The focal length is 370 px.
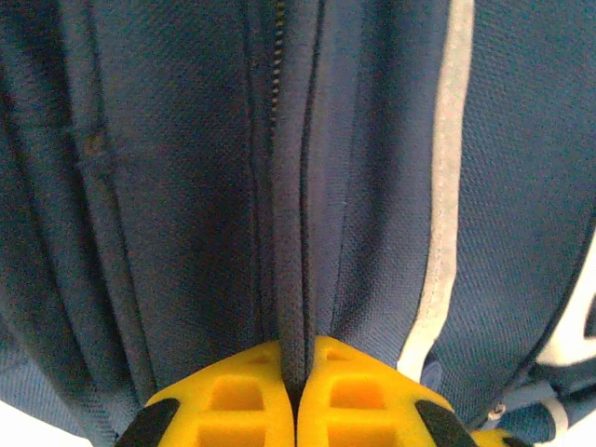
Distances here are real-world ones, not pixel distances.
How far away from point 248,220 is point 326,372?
0.135ft

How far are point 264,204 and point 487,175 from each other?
2.56 inches

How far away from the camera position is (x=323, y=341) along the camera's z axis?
89 millimetres

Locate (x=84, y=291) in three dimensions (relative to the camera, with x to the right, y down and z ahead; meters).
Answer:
(-0.057, 0.018, 0.100)

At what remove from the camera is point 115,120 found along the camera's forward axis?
3.29 inches

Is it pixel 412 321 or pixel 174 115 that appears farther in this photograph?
pixel 412 321

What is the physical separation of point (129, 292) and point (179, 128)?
0.155 feet

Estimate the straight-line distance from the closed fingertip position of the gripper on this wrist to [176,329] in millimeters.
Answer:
35

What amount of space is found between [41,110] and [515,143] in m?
0.125

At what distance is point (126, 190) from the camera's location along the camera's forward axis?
90 mm

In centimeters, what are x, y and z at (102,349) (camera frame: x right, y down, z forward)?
(-5.5, 3.6, 10.6)

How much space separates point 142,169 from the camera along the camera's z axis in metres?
0.088

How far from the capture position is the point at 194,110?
0.085m

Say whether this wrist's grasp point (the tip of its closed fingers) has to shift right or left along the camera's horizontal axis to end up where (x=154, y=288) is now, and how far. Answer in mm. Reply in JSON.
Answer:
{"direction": "left", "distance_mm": 38}

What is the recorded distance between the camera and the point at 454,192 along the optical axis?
0.101 metres

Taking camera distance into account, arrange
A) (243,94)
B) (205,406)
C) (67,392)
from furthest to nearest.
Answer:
(67,392) > (243,94) > (205,406)

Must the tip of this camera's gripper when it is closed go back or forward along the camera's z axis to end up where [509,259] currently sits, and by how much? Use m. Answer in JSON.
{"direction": "forward", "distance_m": 0.024}

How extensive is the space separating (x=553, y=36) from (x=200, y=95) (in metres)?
0.094

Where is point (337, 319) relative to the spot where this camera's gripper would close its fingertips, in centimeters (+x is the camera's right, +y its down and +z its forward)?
(1.2, -0.8, 1.0)

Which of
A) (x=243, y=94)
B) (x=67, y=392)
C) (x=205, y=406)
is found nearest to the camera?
(x=205, y=406)

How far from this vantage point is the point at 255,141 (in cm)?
8.6

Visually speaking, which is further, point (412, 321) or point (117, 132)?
point (412, 321)

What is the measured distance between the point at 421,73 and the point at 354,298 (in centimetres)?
6.0

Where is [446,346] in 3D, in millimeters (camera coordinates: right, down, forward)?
(53, 41, 124)

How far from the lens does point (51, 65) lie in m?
0.084

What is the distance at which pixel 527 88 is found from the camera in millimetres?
100
